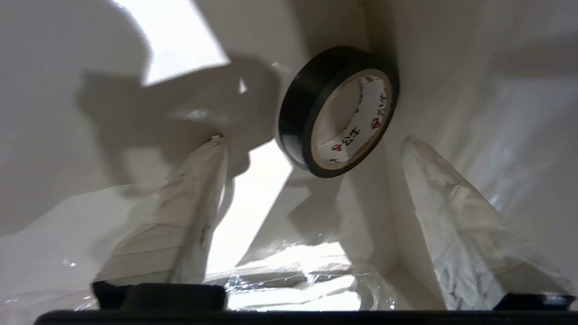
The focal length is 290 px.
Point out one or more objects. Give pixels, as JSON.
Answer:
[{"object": "black tape roll", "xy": [338, 110]}]

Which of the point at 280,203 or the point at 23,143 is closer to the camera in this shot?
the point at 23,143

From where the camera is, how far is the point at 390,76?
0.477 ft

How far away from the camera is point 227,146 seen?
0.13 metres

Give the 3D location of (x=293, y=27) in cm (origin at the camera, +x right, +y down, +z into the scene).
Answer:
(0.1, -5.7, 12.3)

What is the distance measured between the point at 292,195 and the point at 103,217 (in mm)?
96

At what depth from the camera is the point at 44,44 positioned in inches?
3.19

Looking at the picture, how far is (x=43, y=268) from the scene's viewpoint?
10.8 centimetres

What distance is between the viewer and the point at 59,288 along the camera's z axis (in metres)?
0.11

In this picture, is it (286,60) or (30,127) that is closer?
(30,127)

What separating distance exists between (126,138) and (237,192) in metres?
0.06

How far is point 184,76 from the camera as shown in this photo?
0.11m

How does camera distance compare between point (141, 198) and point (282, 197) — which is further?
point (282, 197)

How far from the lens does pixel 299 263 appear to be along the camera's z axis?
0.21 meters

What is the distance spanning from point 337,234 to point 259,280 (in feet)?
0.24

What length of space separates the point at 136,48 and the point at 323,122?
0.309ft

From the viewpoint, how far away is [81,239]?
11.1cm

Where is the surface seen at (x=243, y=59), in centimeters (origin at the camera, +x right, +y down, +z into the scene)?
(-1.9, -4.2, 11.7)
